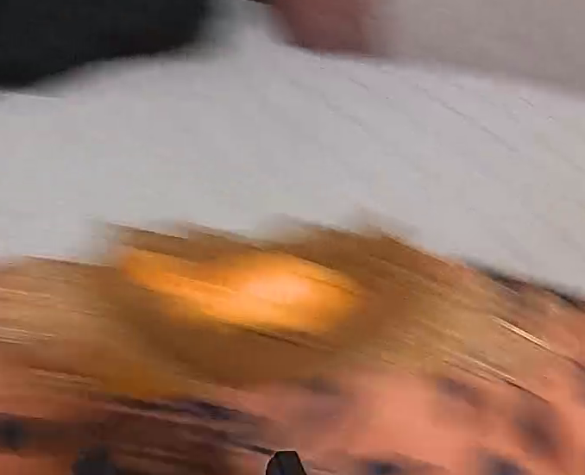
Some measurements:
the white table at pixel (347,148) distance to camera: 32.7 cm
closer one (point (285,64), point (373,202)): point (373,202)
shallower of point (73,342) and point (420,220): point (73,342)
